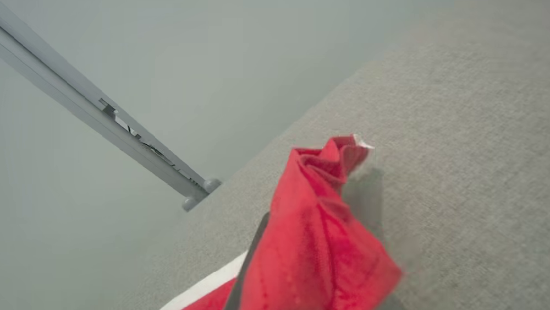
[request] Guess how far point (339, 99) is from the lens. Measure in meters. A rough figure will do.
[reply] 0.29 meters
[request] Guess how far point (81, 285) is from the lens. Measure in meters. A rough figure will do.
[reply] 0.65 meters
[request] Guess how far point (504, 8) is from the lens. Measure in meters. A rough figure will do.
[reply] 0.24 meters
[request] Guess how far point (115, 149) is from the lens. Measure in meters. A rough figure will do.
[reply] 0.56 meters
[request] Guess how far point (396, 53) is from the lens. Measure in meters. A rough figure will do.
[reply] 0.29 meters
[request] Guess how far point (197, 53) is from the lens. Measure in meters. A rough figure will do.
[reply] 0.54 meters
